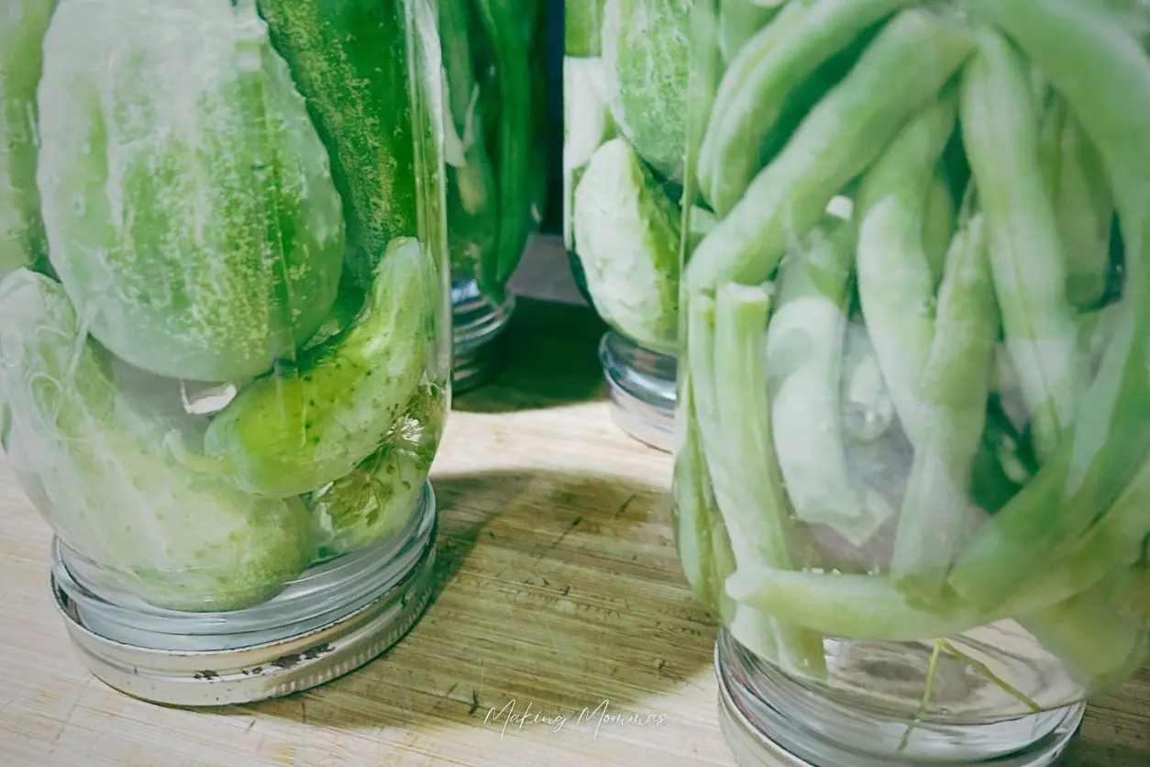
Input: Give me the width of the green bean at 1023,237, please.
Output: 0.4 inches
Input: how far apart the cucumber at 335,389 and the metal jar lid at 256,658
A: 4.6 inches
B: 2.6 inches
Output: B
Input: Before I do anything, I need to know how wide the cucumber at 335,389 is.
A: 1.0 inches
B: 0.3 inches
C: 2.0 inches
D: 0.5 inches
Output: A
